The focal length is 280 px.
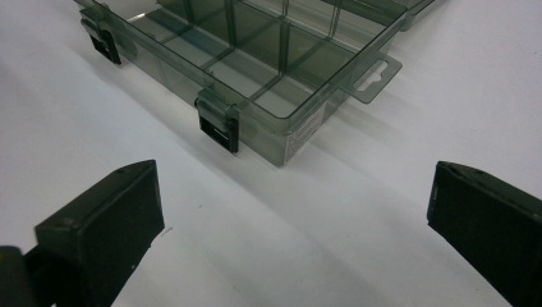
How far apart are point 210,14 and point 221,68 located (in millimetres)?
46

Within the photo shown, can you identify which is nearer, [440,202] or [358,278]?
[440,202]

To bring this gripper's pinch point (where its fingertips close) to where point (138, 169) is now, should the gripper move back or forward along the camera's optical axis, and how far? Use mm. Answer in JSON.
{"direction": "back", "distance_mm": 40}

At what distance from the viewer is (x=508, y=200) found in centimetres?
6.7

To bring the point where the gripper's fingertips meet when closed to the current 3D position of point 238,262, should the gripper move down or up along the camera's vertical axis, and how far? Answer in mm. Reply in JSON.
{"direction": "down", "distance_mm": 43}

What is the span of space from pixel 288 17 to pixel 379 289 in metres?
0.22

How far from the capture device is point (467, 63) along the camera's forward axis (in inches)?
8.28

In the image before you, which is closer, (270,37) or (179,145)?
(179,145)

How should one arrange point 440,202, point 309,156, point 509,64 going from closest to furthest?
point 440,202 → point 309,156 → point 509,64

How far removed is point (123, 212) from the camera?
63 millimetres

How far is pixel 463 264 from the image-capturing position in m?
0.13

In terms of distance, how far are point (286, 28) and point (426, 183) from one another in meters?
0.12

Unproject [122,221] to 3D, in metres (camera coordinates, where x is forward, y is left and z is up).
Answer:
(0.063, 0.034, -0.016)

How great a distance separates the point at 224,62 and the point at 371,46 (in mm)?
105

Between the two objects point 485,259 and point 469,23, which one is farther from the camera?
point 469,23

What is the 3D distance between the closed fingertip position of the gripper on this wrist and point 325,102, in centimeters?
4.8

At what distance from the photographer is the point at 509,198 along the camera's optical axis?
67 mm

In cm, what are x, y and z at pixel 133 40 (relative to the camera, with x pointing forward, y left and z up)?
(17.0, 8.4, 6.9)

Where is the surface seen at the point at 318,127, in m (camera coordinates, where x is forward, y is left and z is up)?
(0.169, -0.029, 0.016)

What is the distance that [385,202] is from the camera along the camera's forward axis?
0.473 ft

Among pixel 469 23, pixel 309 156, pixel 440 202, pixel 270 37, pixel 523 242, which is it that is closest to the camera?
pixel 523 242

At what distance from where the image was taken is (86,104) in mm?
180

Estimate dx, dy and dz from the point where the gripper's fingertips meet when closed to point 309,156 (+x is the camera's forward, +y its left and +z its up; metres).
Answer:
(0.047, -0.014, 0.004)

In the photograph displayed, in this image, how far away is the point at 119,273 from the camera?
0.06 m

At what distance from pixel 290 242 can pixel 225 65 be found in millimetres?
134

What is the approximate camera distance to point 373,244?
0.13 meters

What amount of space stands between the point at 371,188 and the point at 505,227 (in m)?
0.08
